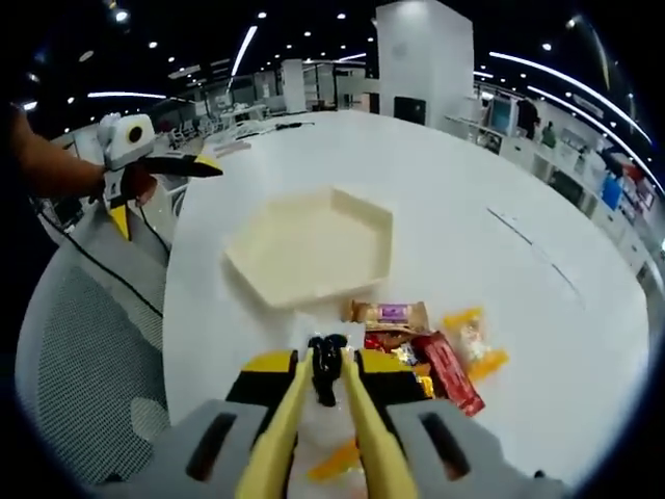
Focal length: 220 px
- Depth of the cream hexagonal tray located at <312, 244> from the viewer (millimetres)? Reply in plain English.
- The cream hexagonal tray located at <312, 244> has a depth from the camera of 286 mm.
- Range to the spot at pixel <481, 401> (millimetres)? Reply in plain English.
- In this image, the depth of the spot at pixel <481, 401> is roughly 120 mm.
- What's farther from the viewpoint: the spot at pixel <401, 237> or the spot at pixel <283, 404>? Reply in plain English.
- Comparing how far the spot at pixel <401, 237> and the spot at pixel <283, 404> are from the camera, the farther is the spot at pixel <401, 237>.
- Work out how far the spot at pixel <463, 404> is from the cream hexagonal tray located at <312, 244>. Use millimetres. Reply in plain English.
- The direct distance between the spot at pixel <463, 404> and the cream hexagonal tray located at <312, 244> works out to 251 mm.
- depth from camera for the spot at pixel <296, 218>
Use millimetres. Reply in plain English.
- From the viewpoint of this photo, the spot at pixel <296, 218> is 331 mm away.
